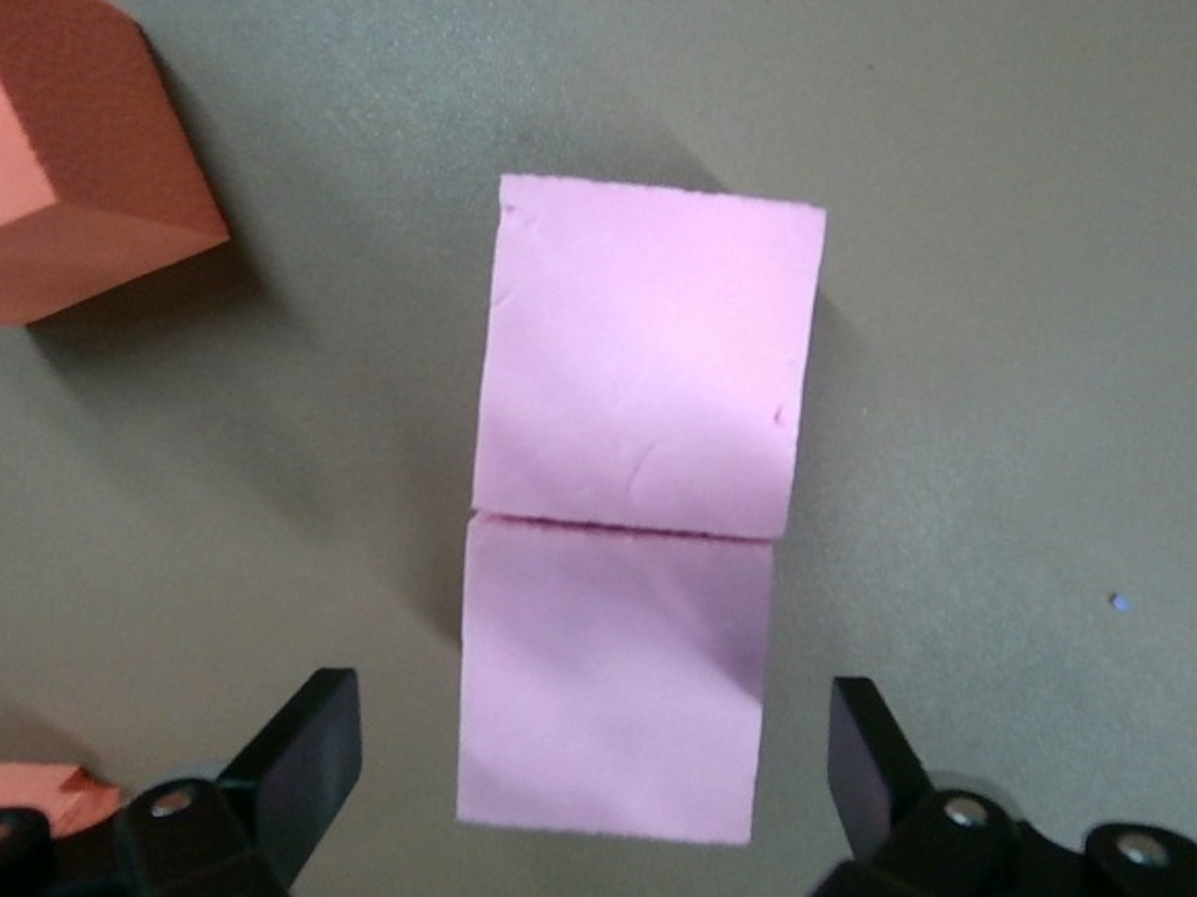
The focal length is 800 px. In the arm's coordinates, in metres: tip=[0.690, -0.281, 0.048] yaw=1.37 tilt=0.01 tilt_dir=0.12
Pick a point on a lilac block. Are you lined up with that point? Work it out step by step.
Lilac block: pixel (613, 644)
Spot straight below the gripper: (596, 717)
Error right in the image ≈ 0.004 m
Error up in the image ≈ 0.018 m
Image right, in the arm's axes = (cos(yaw), sin(yaw)) = (cos(1.37), sin(1.37)) = (0.199, 0.980)
Image up, in the arm's axes = (-sin(yaw), cos(yaw)) = (-0.980, 0.199)
Move = error right × image right + error up × image up = 0.004 × (0.199, 0.980) + 0.018 × (-0.980, 0.199) = (-0.017, 0.008) m
Target = tip + move = (0.690, -0.281) + (-0.017, 0.008) = (0.673, -0.273) m
Distance to move = √((-0.017)² + 0.008²) = 0.019 m
Lined up (within 0.02 m)? 0.019 < 0.02, so yes
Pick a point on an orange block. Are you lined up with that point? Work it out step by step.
Orange block: pixel (65, 792)
Spot straight below the gripper: (596, 717)
Error right in the image ≈ -0.147 m
Error up in the image ≈ -0.040 m
Image right, in the arm's axes = (cos(yaw), sin(yaw)) = (cos(1.37), sin(1.37)) = (0.199, 0.980)
Image up, in the arm's axes = (-sin(yaw), cos(yaw)) = (-0.980, 0.199)
Move = error right × image right + error up × image up = -0.147 × (0.199, 0.980) + (-0.040) × (-0.980, 0.199) = (0.010, -0.152) m
Target = tip + move = (0.690, -0.281) + (0.010, -0.152) = (0.700, -0.433) m
Distance to move = √(0.010² + (-0.152)²) = 0.152 m
Lined up (within 0.02 m)? 0.152 ≥ 0.02, so no
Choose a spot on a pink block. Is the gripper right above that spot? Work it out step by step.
Pink block: pixel (651, 314)
Spot straight below the gripper: (596, 717)
Error right in the image ≈ 0.013 m
Error up in the image ≈ 0.082 m
Image right, in the arm's axes = (cos(yaw), sin(yaw)) = (cos(1.37), sin(1.37)) = (0.199, 0.980)
Image up, in the arm's axes = (-sin(yaw), cos(yaw)) = (-0.980, 0.199)
Move = error right × image right + error up × image up = 0.013 × (0.199, 0.980) + 0.082 × (-0.980, 0.199) = (-0.078, 0.029) m
Target = tip + move = (0.690, -0.281) + (-0.078, 0.029) = (0.612, -0.252) m
Distance to move = √((-0.078)² + 0.029²) = 0.083 m
Lined up (within 0.02 m)? 0.083 ≥ 0.02, so no
